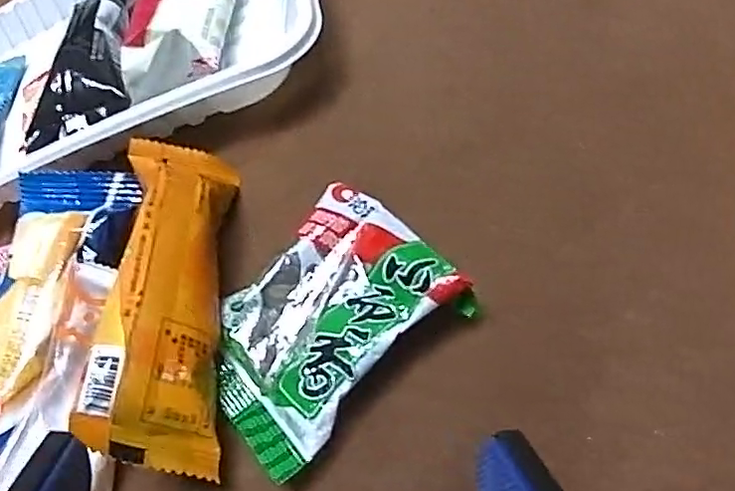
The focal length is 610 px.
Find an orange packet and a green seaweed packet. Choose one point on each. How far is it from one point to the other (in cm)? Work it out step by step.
Orange packet: pixel (174, 305), depth ≈ 17.7 cm
Green seaweed packet: pixel (337, 325), depth ≈ 16.7 cm
Difference in the image plane ≈ 4.7 cm
Depth difference = 17.7 - 16.7 = 1.0 cm
Straight-line distance = sqrt(difference in the image plane^2 + depth difference^2) = sqrt(4.7^2 + 1.0^2) = 4.8 cm
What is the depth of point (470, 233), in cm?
18.5
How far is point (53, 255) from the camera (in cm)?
20.9
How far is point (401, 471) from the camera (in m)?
0.159
